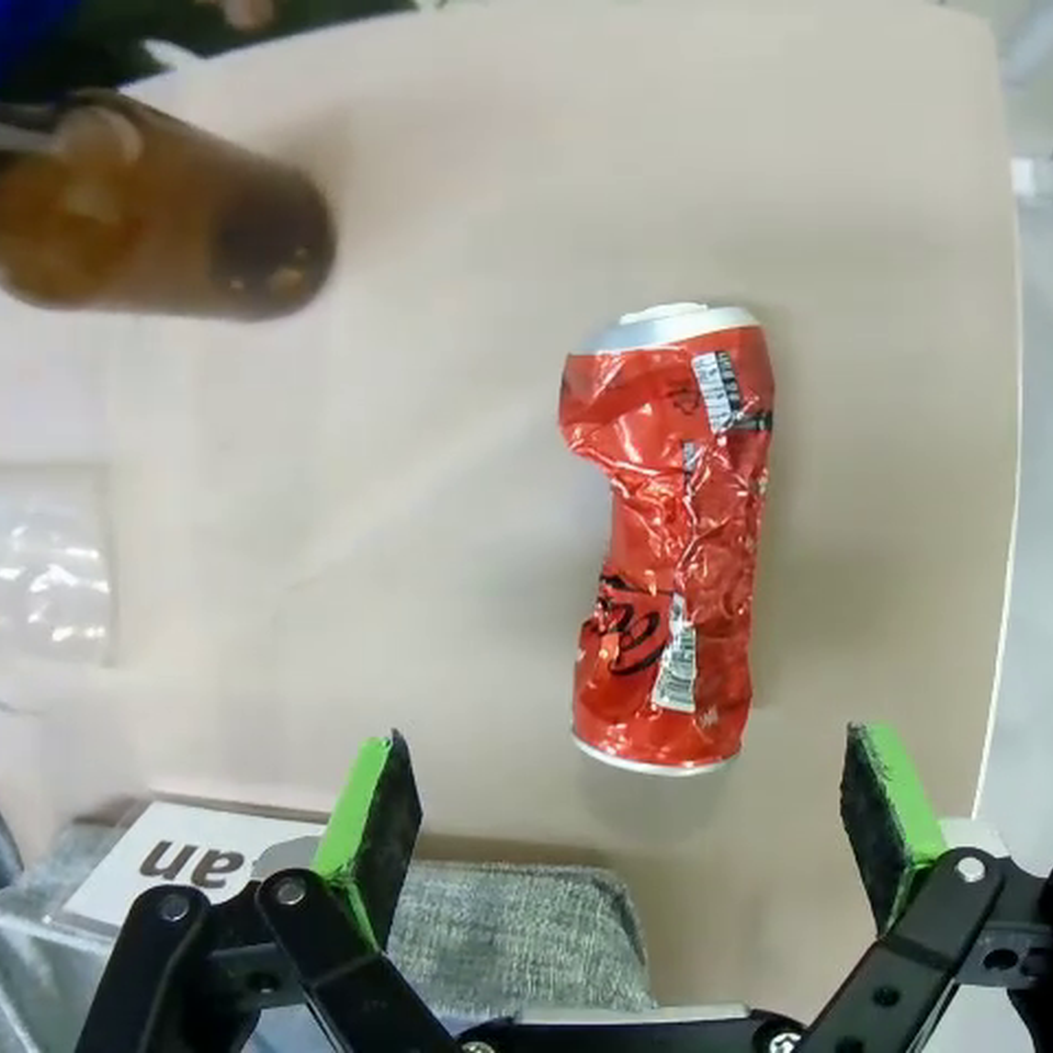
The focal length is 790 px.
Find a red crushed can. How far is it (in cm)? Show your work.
Position in the image: (667, 400)
Opposite edges: (666, 308), (666, 773)
Apparent span = 773 − 308 = 465 px
Physical span ≈ 12.2 cm
Depth = focal length × physical span / apparent span = 790 × 12.2 / 465 = 20.7 cm
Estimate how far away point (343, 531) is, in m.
0.260
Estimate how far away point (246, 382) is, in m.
0.254
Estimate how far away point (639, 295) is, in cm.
23.5
